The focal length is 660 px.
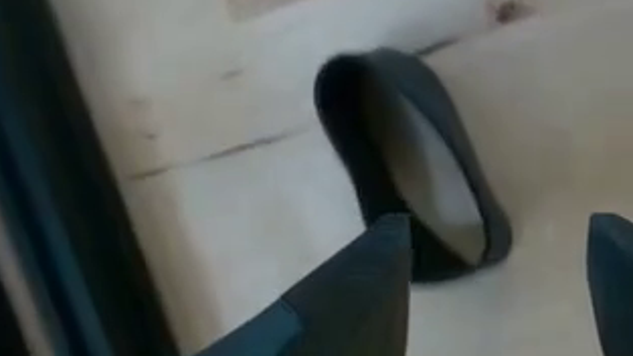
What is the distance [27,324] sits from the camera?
8.55 inches

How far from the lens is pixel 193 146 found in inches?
7.03

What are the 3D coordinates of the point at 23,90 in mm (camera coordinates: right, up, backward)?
(-73, 23, -182)

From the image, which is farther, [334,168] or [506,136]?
[334,168]

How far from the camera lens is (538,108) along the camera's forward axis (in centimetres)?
13.4

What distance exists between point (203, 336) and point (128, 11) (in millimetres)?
89

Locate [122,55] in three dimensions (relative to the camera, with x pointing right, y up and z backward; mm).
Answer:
(-49, 32, -182)

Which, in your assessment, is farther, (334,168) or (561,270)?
(334,168)

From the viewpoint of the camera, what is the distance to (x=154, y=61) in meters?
0.178

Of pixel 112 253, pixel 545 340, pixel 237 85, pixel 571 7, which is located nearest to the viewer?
pixel 571 7

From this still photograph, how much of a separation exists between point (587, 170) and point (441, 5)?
4.8 centimetres

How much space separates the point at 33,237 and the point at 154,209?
3.0 cm

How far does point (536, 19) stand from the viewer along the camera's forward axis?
0.426ft

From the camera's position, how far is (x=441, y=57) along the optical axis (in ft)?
0.465

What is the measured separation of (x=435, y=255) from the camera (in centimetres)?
15.1

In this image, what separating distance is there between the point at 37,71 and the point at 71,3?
0.066 feet

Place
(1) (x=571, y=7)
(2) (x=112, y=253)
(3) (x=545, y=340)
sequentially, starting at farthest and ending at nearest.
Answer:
(2) (x=112, y=253) → (3) (x=545, y=340) → (1) (x=571, y=7)

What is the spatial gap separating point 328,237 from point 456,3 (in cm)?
6.6

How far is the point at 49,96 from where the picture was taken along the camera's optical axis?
0.186 meters

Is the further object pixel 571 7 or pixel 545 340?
pixel 545 340

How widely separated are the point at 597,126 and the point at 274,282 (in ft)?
0.301

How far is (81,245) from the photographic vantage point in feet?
0.607

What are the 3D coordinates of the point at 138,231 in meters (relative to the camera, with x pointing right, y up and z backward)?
(-0.047, -0.014, -0.194)
